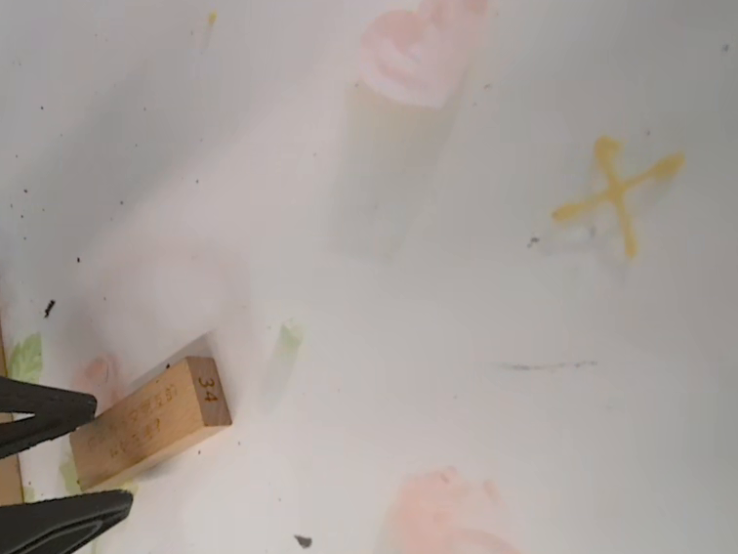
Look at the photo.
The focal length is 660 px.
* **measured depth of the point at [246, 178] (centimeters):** 23.4
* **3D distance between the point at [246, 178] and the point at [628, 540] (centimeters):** 15.2
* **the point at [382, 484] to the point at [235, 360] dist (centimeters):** 6.7
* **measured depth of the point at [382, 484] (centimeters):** 19.4
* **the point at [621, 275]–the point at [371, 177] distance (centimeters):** 7.3
